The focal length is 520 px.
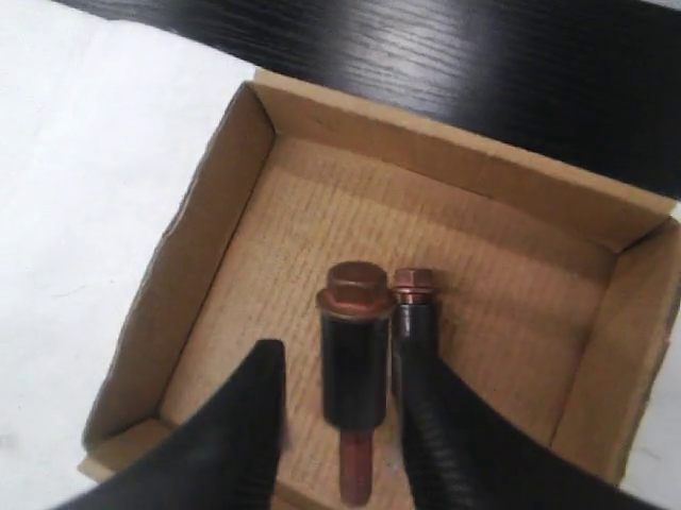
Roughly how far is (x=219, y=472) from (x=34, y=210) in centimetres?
22.6

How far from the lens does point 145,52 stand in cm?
25.3

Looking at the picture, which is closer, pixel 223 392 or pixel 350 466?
pixel 223 392

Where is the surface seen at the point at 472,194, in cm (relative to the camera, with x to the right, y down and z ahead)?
(5.4, -1.6, 21.7)

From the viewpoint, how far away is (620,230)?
0.632 ft

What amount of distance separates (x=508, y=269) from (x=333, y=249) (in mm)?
72

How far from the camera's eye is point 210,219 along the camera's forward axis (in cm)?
21.6

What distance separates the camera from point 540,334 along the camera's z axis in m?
0.204

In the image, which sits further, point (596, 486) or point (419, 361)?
point (419, 361)

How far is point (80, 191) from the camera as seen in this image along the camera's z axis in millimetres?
247

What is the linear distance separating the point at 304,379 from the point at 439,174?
10.1 cm

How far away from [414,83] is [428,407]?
6.84 inches

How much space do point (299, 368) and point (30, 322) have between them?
0.416ft

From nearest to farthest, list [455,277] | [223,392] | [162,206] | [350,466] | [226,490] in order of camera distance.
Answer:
[226,490] → [223,392] → [350,466] → [455,277] → [162,206]

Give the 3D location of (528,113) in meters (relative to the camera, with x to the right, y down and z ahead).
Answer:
(0.078, -0.051, 0.223)

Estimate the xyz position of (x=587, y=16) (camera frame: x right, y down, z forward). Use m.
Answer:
(0.105, -0.093, 0.227)

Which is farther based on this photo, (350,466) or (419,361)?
(350,466)

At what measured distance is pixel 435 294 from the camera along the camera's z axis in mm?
213

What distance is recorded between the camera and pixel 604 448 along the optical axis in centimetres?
16.0

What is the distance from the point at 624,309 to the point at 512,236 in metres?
0.049

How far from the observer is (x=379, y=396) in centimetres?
18.6

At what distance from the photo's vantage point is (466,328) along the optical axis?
0.686ft

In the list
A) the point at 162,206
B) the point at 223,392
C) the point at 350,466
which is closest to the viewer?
the point at 223,392
